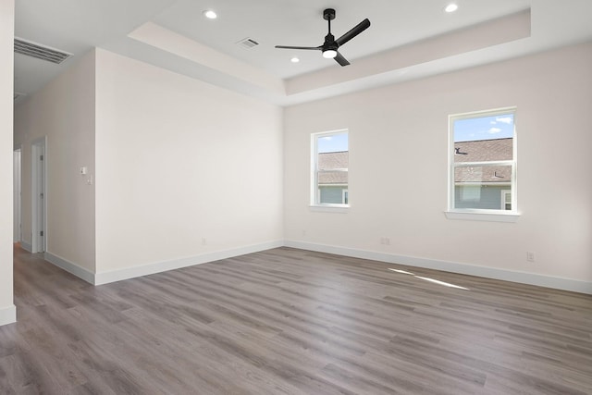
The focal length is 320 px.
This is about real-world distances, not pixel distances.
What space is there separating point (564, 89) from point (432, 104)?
1556 millimetres

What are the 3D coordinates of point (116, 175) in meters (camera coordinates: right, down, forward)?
(-2.36, -0.29, 4.21)

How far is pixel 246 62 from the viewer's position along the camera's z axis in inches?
202

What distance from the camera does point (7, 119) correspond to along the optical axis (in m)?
2.85

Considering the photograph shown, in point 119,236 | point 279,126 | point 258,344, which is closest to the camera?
point 258,344

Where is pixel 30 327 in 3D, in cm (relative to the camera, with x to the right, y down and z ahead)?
(-232, 113, 281)

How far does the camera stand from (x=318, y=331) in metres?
2.74

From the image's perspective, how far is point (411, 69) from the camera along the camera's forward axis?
4648 mm

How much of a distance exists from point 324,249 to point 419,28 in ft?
12.8

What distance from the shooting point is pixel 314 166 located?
21.4 ft

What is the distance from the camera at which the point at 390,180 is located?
5.36 m

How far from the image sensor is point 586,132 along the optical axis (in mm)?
3807

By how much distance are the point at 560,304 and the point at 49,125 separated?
7410 mm

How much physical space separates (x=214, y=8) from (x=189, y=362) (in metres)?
3.51

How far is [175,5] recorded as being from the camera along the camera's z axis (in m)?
3.49

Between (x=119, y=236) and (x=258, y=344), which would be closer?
(x=258, y=344)

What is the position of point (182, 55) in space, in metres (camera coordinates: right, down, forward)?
(-1.50, -1.88, 4.25)

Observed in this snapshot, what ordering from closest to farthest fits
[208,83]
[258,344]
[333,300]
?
1. [258,344]
2. [333,300]
3. [208,83]

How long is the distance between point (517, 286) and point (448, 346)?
2251mm

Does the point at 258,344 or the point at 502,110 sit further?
the point at 502,110

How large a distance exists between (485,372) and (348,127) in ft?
14.6

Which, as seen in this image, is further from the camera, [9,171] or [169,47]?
[169,47]

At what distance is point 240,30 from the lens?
4074 millimetres
